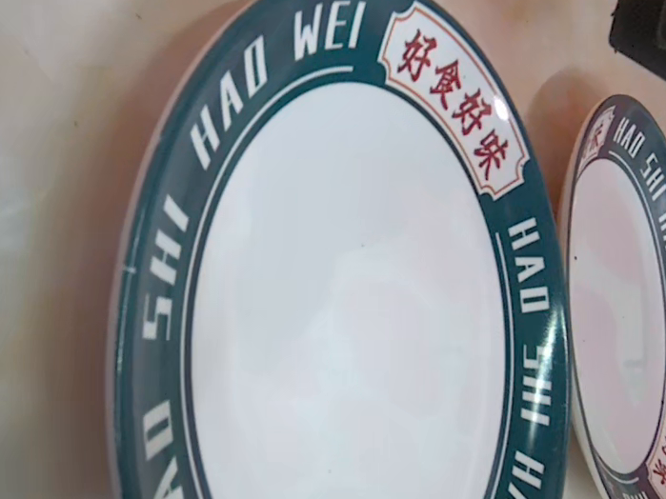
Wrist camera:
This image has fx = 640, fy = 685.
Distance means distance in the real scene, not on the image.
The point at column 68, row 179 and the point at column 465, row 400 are 0.14 metres apart.
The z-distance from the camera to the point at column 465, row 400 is 0.21 metres.
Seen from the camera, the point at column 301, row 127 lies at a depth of 0.16 metres.
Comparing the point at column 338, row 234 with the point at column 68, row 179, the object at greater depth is the point at column 338, row 234.
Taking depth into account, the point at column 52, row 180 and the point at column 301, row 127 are 0.06 metres apart.
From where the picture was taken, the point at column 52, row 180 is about 0.11 metres away.
